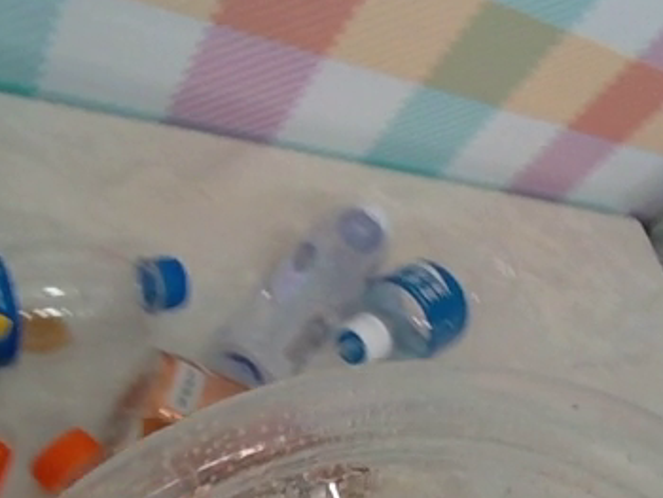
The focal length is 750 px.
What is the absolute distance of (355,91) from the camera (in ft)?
1.920

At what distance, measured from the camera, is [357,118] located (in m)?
0.611

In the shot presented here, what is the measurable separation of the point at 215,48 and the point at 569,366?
1.245 ft

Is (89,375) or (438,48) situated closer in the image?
(89,375)

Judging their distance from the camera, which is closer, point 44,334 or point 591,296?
point 44,334

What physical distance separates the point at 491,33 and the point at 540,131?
148mm

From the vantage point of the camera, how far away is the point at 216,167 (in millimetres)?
545

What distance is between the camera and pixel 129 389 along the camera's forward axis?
0.383 metres

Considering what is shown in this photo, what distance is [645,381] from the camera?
26.04 inches

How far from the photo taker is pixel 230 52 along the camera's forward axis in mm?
527

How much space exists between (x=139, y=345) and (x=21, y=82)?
20.0 centimetres

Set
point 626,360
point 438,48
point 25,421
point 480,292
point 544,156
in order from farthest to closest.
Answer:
point 544,156 → point 626,360 → point 480,292 → point 438,48 → point 25,421

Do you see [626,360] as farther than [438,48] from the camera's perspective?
Yes

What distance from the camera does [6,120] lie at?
0.479 m

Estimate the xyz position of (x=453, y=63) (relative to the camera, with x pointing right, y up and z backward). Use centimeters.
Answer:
(9.6, 14.4, -58.3)

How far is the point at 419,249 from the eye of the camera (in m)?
0.606

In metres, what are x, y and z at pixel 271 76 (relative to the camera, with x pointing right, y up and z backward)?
(-0.041, 0.124, -0.553)

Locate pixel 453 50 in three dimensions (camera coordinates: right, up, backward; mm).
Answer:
(94, 151, -572)

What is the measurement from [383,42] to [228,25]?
0.373ft

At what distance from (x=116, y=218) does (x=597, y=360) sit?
42.3 cm

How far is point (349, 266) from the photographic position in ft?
1.693

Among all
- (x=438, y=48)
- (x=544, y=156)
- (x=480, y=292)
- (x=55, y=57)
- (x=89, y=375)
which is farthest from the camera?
(x=544, y=156)

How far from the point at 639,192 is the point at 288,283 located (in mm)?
503
